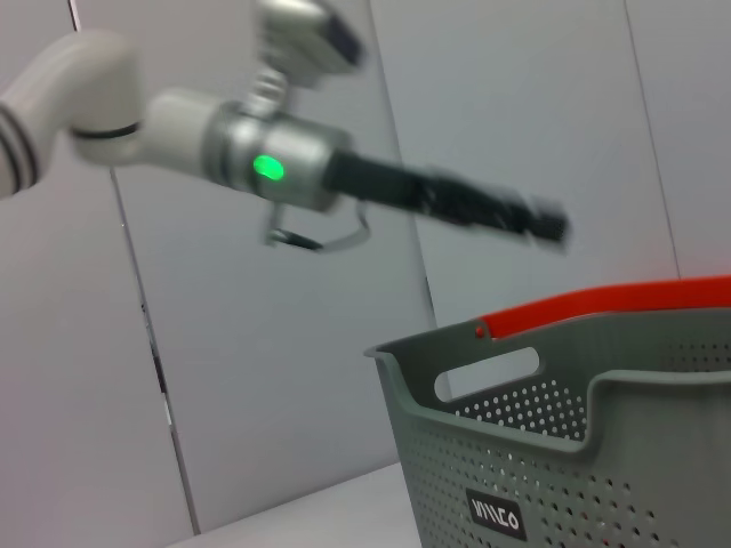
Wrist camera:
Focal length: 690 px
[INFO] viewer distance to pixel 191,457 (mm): 811
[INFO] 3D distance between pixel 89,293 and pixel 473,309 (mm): 448
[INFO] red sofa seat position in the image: not in view
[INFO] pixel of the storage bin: 570,458
